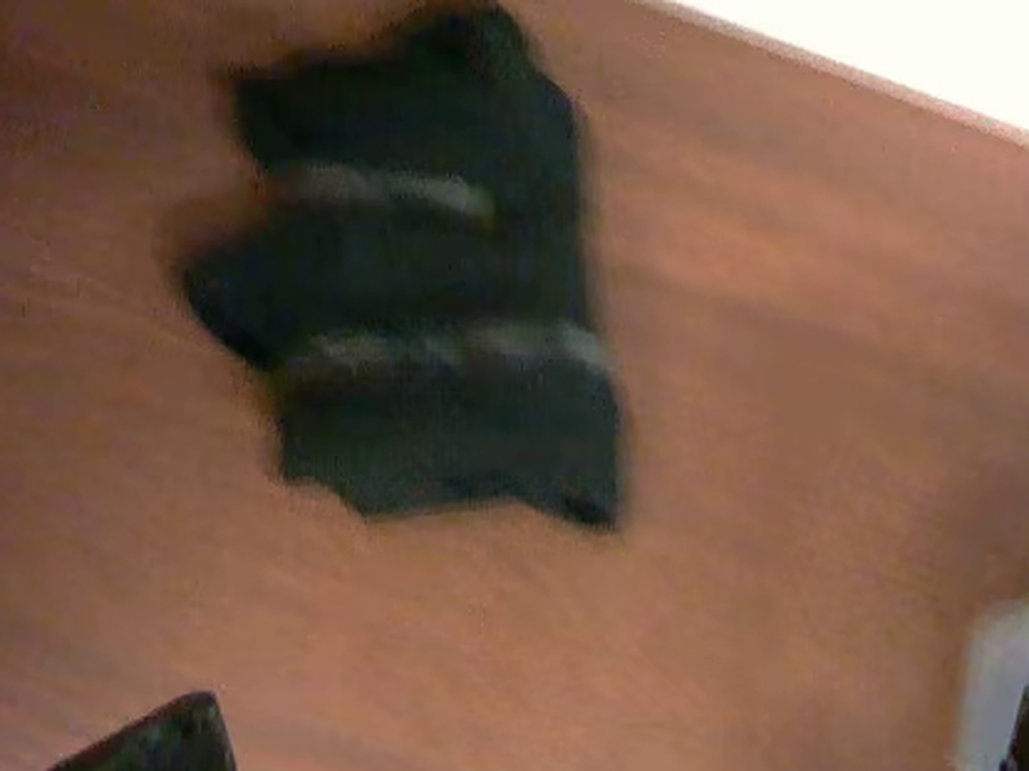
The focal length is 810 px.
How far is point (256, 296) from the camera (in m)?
0.311
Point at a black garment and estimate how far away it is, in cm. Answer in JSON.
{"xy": [395, 298], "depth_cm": 31.2}
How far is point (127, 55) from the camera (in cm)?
36.8
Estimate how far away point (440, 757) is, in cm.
31.5
